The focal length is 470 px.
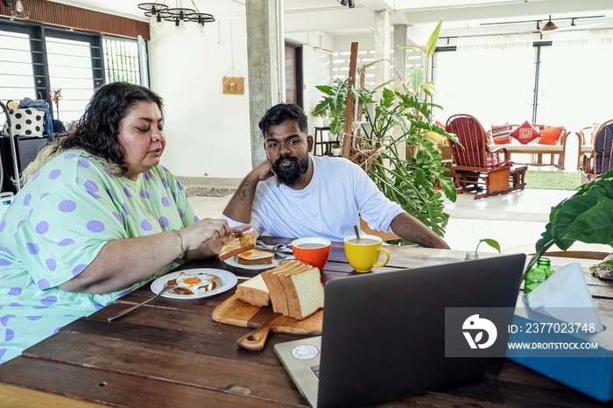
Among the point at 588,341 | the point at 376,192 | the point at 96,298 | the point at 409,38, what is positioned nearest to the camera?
the point at 588,341

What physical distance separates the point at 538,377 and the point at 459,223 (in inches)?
201

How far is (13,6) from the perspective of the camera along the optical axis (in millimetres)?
5949

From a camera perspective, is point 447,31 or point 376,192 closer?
point 376,192

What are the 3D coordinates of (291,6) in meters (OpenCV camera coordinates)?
(-0.26, -3.31, 7.93)

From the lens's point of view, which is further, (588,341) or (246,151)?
(246,151)

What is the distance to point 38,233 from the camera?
126 cm

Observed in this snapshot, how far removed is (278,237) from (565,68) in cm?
1242

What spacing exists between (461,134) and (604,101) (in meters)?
7.17

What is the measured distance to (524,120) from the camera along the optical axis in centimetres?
1227

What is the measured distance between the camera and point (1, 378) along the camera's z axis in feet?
2.73

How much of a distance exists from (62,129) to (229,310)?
21.3 ft

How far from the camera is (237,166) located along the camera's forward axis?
8344mm

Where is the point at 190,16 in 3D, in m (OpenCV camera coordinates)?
(-1.56, -2.53, 6.38)

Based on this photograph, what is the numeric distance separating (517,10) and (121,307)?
29.9ft

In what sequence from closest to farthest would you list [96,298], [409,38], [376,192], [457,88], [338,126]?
[96,298] < [376,192] < [338,126] < [409,38] < [457,88]

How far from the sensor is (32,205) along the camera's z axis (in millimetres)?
1291

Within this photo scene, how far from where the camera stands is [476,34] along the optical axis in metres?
11.9

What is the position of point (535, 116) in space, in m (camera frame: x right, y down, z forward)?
(5.87, -2.23, 12.14)

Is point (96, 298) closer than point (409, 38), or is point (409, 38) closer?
point (96, 298)

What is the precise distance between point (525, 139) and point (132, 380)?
11.8 meters

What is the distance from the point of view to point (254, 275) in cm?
138

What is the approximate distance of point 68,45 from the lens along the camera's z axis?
716 cm
